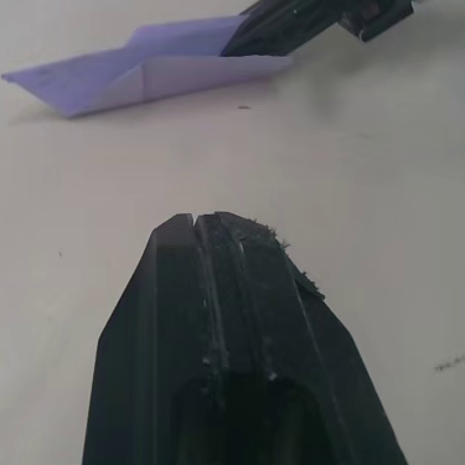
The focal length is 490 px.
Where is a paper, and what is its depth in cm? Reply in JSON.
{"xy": [170, 58], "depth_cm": 24.3}
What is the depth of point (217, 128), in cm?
24.9
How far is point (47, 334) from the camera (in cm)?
17.6
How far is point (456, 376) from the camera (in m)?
0.150
